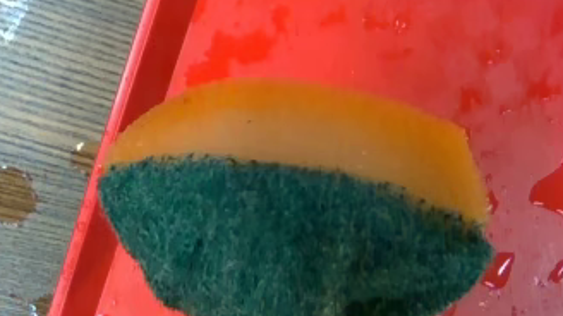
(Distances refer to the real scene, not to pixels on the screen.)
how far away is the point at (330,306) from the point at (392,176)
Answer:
They're about 2.0 cm apart.
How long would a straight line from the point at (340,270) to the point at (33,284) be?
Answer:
Straight line: 14.9 cm.
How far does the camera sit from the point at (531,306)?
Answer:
Depth: 21.4 cm.
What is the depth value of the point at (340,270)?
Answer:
Approximately 7.8 cm.
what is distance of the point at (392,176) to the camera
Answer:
Approximately 8.0 cm.
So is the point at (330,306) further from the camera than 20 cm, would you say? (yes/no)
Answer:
No
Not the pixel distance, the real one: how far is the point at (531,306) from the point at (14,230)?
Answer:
About 19.2 cm apart.
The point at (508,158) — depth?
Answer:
Maybe 20.4 cm.
